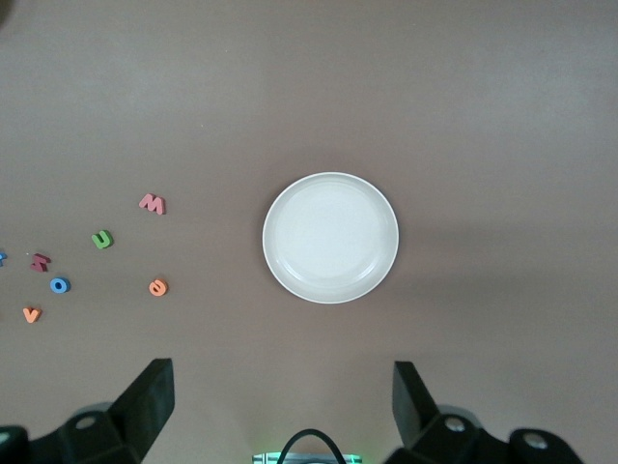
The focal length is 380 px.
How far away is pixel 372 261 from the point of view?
0.567 m

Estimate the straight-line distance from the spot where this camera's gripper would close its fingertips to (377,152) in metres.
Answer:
0.427

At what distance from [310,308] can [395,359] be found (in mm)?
168

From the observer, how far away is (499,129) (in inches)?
20.84

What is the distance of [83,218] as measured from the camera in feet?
1.843

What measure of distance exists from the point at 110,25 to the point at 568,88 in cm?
63.3

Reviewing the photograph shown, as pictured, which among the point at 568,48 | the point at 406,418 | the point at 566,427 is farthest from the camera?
the point at 566,427

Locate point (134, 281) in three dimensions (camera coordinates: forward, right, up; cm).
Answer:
(58.7, -27.9, -7.6)

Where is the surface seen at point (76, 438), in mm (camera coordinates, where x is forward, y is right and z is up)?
(99, -63, -55)

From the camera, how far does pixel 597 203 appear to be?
0.554m

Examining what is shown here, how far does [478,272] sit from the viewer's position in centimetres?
58.1

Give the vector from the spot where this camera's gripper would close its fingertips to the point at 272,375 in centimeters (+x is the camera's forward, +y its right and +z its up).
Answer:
(46.4, -5.4, -17.9)

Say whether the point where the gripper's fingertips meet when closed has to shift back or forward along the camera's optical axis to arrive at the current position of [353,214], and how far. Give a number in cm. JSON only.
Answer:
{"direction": "forward", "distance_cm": 39.0}

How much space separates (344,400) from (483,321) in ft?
0.878

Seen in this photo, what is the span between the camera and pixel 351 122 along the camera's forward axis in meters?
0.527

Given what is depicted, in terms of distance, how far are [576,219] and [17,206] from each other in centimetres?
84.4

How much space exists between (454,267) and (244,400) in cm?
41.5

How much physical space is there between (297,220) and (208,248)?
0.146 metres

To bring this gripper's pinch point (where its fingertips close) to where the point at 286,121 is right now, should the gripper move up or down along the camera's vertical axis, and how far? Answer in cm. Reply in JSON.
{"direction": "up", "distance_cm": 21.8}

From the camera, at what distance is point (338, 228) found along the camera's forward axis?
0.560 meters

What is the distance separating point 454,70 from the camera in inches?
20.09

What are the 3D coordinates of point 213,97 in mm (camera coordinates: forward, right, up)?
(519, -136, 190)

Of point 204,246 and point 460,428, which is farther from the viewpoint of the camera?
point 204,246

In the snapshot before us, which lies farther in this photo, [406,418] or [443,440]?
[406,418]

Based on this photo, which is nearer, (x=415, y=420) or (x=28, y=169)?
(x=415, y=420)

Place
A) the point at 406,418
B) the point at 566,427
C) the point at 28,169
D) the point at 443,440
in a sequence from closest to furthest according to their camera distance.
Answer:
the point at 443,440
the point at 406,418
the point at 28,169
the point at 566,427

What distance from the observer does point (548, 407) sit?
639 millimetres
